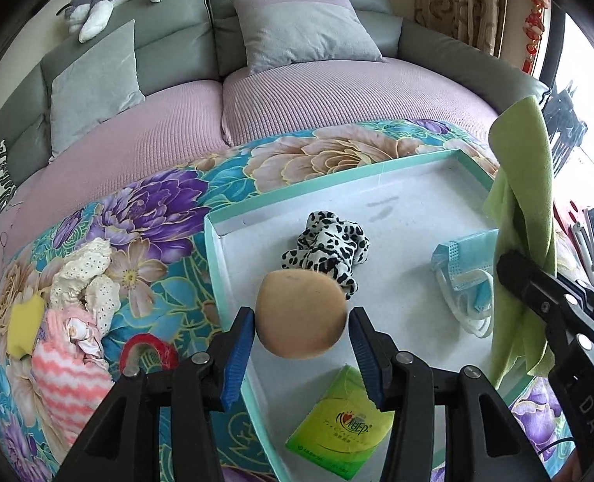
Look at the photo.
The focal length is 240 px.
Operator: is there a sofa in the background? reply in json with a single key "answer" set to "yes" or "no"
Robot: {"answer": "yes"}
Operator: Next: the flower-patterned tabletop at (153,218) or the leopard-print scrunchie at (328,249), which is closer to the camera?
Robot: the leopard-print scrunchie
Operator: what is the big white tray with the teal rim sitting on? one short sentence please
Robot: the tray is on a table covered with a floral tablecloth.
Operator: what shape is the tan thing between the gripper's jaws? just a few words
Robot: round, slightly flattened
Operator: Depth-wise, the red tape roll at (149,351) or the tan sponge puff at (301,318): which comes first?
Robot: the tan sponge puff
